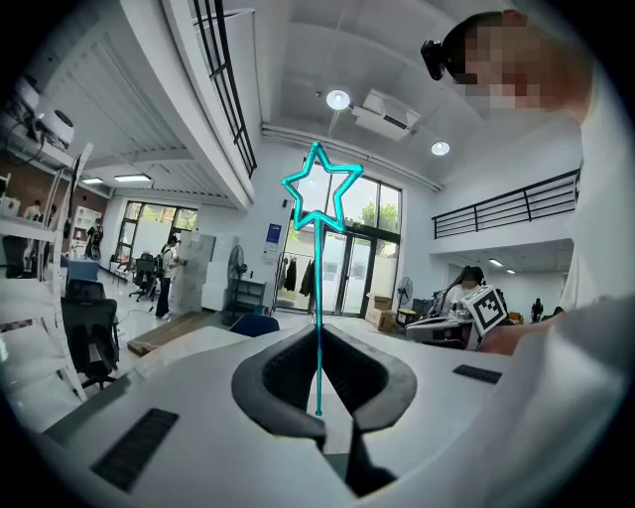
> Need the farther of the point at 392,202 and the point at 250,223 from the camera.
The point at 392,202.
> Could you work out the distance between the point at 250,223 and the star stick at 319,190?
Approximately 2.53m.
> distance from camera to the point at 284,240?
Approximately 4.12m.
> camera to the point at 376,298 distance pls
Approximately 4.30m.
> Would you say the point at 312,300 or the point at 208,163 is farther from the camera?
The point at 312,300.
